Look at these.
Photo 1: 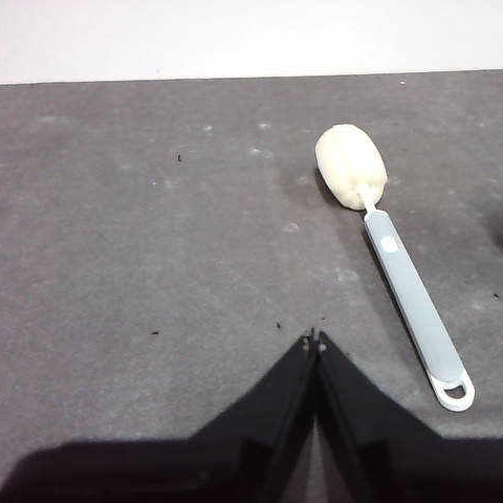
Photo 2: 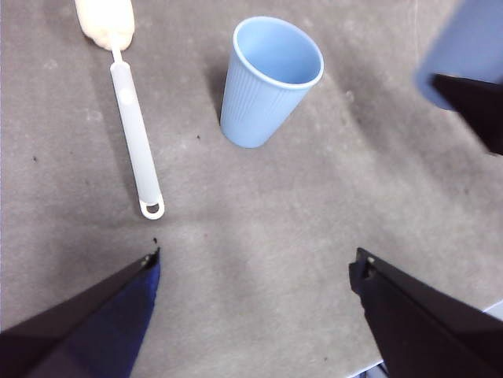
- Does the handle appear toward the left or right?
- Left.
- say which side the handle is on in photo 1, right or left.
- Right.
